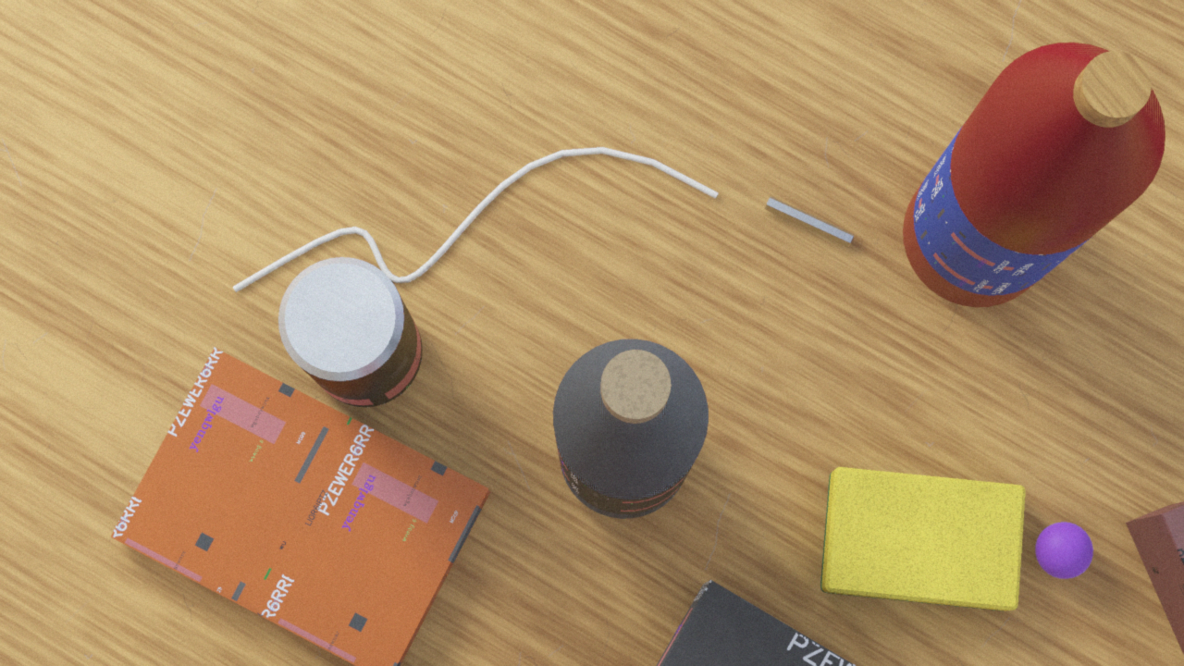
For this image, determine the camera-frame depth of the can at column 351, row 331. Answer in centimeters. 102.0 centimeters.
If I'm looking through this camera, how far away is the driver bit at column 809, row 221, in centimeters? 114.6 centimeters.
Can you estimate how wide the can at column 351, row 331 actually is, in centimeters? 6.3 centimeters.
